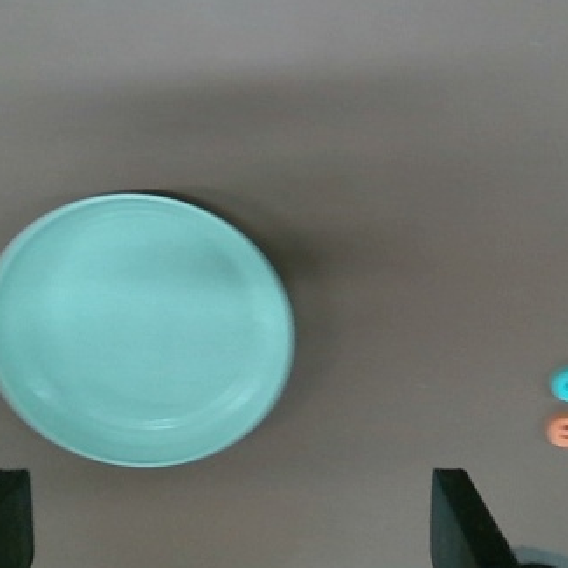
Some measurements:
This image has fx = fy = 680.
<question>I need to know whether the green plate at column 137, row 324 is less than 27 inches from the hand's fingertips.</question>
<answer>yep</answer>
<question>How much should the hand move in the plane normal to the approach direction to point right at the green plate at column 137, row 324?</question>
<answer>left 3.3 inches and down 1.1 inches</answer>
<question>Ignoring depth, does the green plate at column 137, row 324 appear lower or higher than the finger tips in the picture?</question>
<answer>higher</answer>
